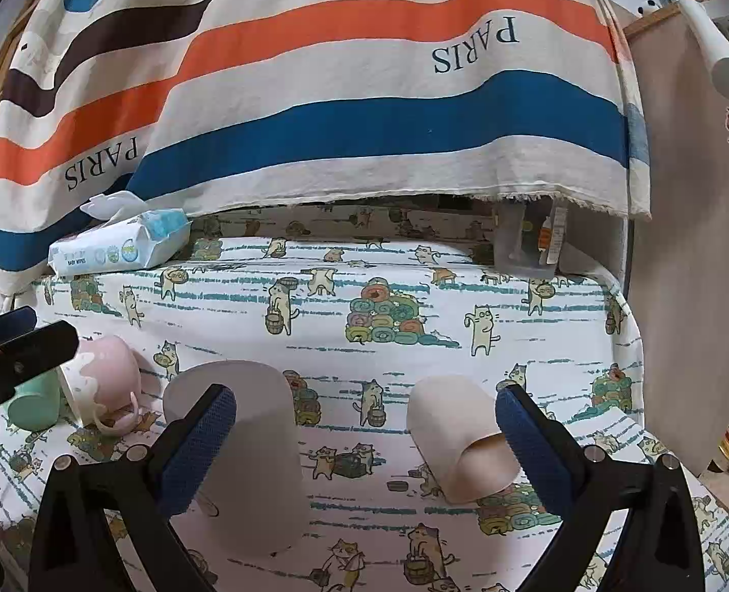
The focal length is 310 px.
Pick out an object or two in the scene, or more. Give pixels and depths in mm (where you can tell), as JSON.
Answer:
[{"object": "wooden panel", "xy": [698, 257]}, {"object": "mint cup", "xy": [35, 402]}, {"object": "pale grey cup", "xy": [259, 461], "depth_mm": 135}, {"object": "beige cup", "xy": [456, 435], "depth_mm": 196}, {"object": "striped cloth", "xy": [341, 104], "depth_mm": 286}, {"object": "pink mug", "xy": [104, 374], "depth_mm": 231}]

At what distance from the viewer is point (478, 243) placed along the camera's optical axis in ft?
1.337

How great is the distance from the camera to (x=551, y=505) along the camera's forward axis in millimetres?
58

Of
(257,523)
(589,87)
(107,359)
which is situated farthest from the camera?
(107,359)

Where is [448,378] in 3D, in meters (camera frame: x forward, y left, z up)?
(0.273, -0.077, -0.076)

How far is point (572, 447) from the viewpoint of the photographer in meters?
0.064

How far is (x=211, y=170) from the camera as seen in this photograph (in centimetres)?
34.3

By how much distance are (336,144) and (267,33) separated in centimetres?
17.8

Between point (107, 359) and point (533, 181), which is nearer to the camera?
point (533, 181)

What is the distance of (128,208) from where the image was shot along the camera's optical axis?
0.315 m

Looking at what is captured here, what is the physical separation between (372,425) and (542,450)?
250mm

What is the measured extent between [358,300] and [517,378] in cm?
19.3

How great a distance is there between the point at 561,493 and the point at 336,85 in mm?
361

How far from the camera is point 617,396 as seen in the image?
283mm

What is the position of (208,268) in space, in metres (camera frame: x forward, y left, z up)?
(0.304, 0.166, 0.029)

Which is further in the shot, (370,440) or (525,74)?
(370,440)

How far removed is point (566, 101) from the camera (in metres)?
0.194

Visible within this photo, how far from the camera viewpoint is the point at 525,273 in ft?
0.976
